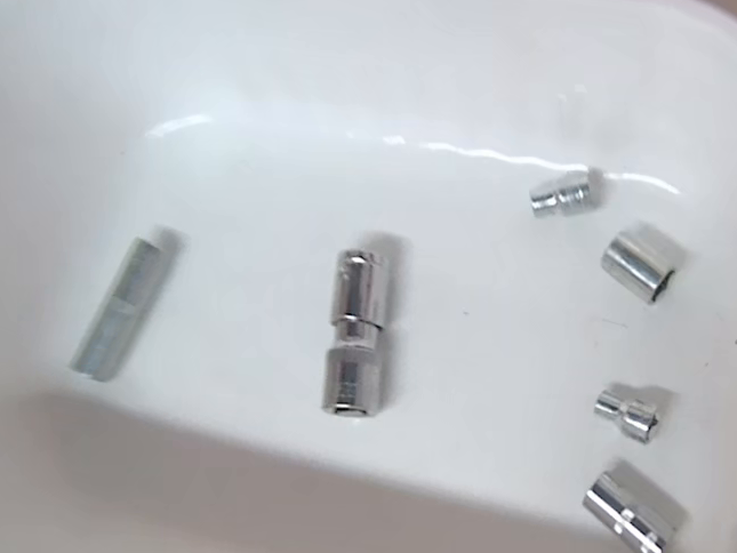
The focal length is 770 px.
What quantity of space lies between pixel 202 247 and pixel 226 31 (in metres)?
0.067

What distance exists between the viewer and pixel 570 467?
0.709ft

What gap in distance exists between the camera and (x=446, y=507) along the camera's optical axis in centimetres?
22.6

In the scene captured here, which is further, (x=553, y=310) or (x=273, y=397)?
(x=273, y=397)

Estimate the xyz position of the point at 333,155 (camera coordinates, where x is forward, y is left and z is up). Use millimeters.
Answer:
(277, 9, 37)

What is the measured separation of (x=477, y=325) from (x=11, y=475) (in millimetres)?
151

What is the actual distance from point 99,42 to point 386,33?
0.099 meters

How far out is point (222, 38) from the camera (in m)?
0.266

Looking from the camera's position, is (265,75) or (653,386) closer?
(653,386)

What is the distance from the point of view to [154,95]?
0.298m

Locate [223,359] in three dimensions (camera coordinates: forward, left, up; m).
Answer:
(0.269, 0.045, -0.027)

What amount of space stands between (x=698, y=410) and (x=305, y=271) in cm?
13.5

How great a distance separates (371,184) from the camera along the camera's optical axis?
268 mm

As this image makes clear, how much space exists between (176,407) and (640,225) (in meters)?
0.161

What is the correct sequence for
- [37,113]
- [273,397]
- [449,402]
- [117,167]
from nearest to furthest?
[449,402], [273,397], [37,113], [117,167]

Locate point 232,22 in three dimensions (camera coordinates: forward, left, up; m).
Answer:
(0.256, 0.037, 0.070)

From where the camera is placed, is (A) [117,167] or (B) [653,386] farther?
(A) [117,167]

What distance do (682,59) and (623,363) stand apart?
0.081 meters

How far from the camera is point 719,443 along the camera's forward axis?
198 millimetres

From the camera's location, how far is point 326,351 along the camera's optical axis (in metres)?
0.257

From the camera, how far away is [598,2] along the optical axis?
191mm

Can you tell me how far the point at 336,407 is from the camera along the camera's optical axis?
249 millimetres

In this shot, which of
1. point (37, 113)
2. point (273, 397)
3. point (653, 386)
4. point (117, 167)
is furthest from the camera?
point (117, 167)
